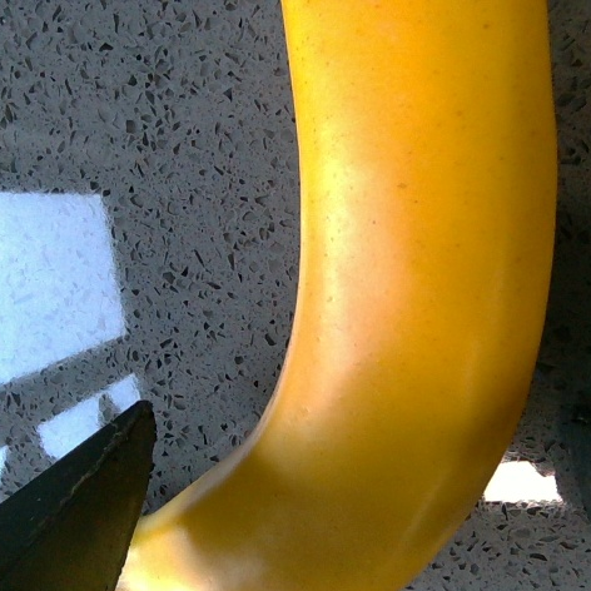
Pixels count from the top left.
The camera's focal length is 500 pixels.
How far do you have to raise or lower the gripper, in its own frame, to point straight at the curved banana? -> up by 6 centimetres
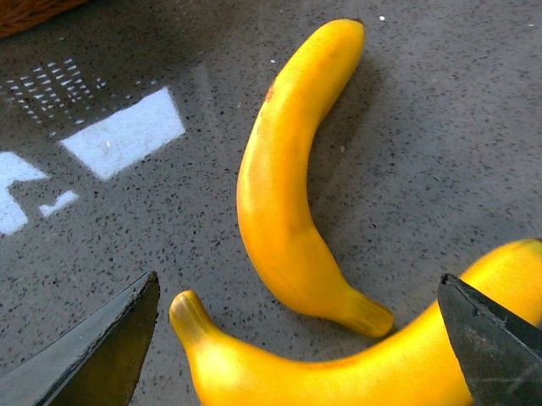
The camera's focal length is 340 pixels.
How far do you have to raise or lower the gripper, in its own frame, to point straight at the long curved banana located at (x=411, y=370)? -> down by 6 centimetres
